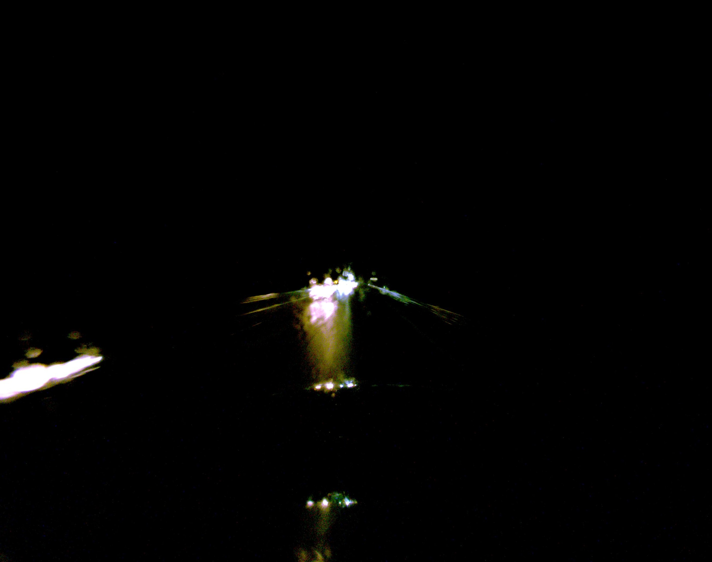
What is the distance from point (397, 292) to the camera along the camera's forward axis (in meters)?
30.5

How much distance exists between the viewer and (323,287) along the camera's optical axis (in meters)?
24.2

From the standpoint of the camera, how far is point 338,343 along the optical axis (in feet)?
22.0

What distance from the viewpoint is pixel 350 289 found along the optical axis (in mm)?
53205

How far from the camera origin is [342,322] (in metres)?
10.2

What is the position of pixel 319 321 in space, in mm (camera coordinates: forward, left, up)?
(10315, 1609, -1614)

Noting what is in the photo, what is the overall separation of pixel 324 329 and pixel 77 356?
6151mm

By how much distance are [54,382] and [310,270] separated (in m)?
34.2

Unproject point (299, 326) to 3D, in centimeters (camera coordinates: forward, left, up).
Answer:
(926, 215, -162)

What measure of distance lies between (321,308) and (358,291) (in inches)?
2161

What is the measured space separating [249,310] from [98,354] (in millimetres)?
2994

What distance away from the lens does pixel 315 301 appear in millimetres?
24032

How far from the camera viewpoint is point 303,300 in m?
22.9

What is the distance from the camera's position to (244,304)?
590cm

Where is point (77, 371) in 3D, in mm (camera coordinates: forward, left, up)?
(2663, 2837, -913)

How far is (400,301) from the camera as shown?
17.9 meters

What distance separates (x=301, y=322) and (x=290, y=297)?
48.3 feet
